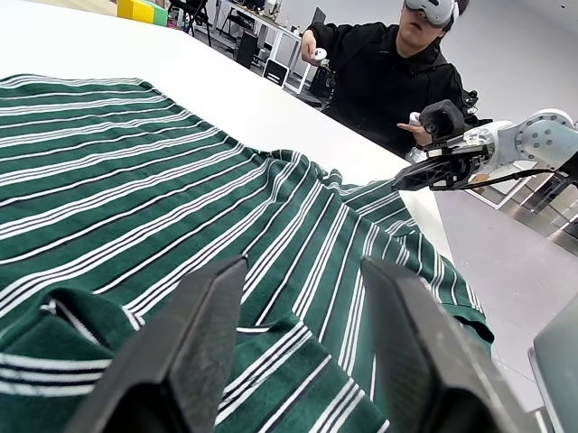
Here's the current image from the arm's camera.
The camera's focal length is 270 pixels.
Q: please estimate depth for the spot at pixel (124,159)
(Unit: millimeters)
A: 225mm from the camera.
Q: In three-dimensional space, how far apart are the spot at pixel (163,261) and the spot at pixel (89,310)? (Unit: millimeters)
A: About 56mm.
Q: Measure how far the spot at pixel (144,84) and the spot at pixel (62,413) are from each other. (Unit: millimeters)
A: Close to 402mm.
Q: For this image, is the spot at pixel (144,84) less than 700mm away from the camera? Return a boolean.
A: True
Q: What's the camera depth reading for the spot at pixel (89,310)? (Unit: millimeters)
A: The depth is 106mm.
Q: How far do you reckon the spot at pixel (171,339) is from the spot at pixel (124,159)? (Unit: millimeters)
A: About 221mm.
